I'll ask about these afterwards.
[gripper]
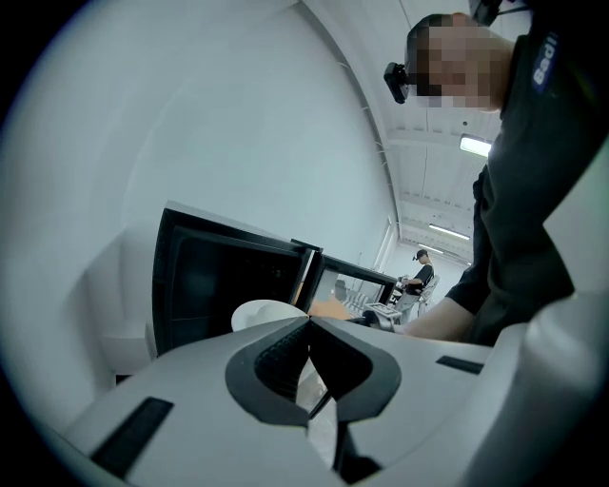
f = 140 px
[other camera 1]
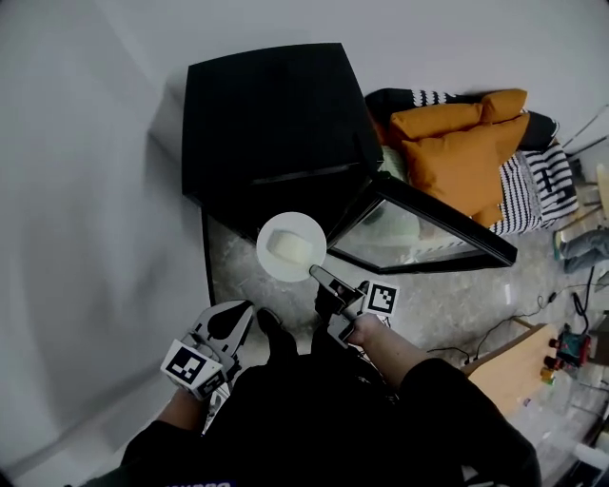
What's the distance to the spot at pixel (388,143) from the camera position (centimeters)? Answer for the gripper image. The depth is 157 cm.
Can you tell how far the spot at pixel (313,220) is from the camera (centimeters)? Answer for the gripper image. It's roughly 121 cm from the lens.
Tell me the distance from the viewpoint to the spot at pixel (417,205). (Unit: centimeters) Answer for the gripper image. 283 cm, roughly.
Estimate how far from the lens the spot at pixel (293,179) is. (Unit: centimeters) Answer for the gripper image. It's roughly 93 cm from the lens.
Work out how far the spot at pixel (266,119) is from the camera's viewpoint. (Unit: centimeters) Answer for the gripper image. Estimated at 65 cm.
